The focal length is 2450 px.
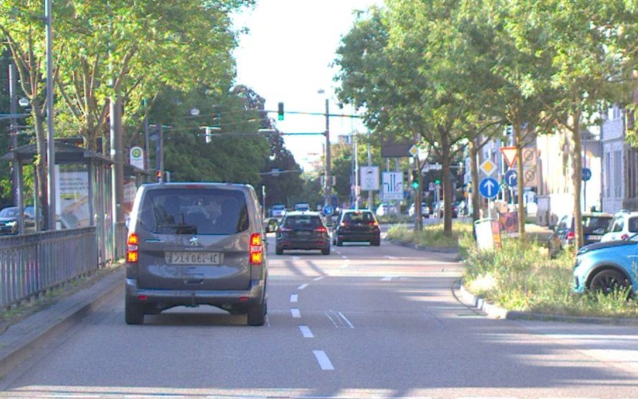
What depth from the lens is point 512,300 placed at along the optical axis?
38008mm

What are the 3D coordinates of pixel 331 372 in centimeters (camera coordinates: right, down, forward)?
(12, 161, 2283)

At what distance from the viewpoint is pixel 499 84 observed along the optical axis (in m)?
69.9

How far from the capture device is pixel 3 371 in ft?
70.0

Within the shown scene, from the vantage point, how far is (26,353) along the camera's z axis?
23099 mm

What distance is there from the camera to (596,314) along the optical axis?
3385 centimetres

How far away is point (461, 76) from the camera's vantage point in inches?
2835

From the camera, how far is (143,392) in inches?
798

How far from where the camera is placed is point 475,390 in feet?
68.7

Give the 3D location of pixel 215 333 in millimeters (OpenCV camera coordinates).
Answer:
(-1269, 1629, 29905)

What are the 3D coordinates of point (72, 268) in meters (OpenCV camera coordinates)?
(-3.75, 1.03, 37.10)

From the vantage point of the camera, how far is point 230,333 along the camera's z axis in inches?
1174

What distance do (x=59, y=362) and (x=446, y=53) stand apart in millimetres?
49863

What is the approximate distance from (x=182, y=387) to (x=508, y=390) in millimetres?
2791
